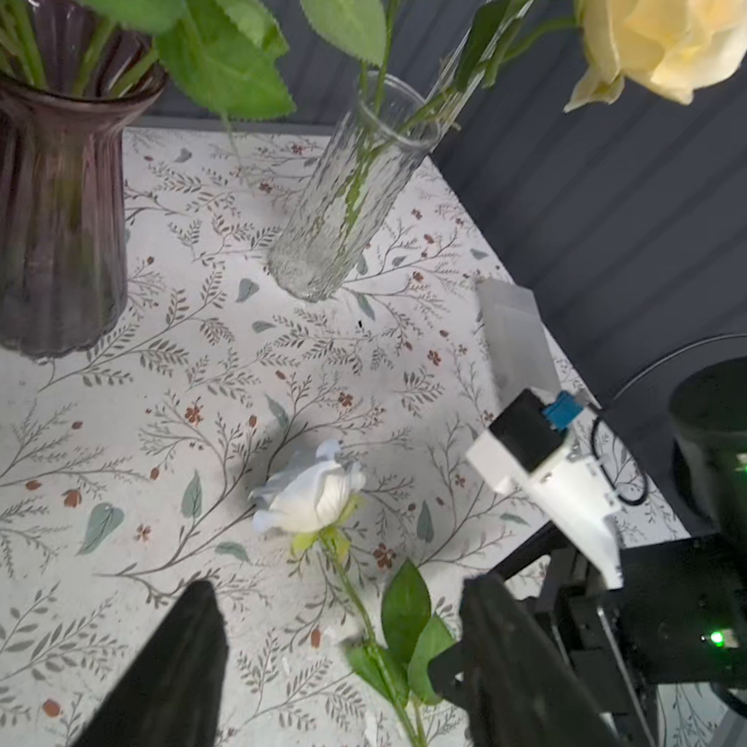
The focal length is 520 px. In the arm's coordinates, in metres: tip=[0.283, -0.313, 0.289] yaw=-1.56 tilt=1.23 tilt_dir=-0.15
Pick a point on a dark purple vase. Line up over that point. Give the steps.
Dark purple vase: pixel (47, 268)
Going straight down, the gripper lands at: (131, 731)
Gap right in the image ~ -0.114 m
Gap up in the image ~ 0.204 m
Image right, in the arm's axes = (cos(yaw), sin(yaw)) = (cos(-1.56), sin(-1.56)) = (0.011, -1.000)
Image up, in the arm's axes = (-sin(yaw), cos(yaw)) = (1.000, 0.011)
Move = gap right * image right + gap up * image up = -0.114 * (0.011, -1.000) + 0.204 * (1.000, 0.011) = (0.203, 0.116) m
New position = tip + move = (0.283, -0.313) + (0.203, 0.116) = (0.486, -0.197) m
Length of the move = sqrt(0.203**2 + 0.116**2) = 0.234 m
Lined up before the move (within 0.02 m)? 0.234 >= 0.02, so no
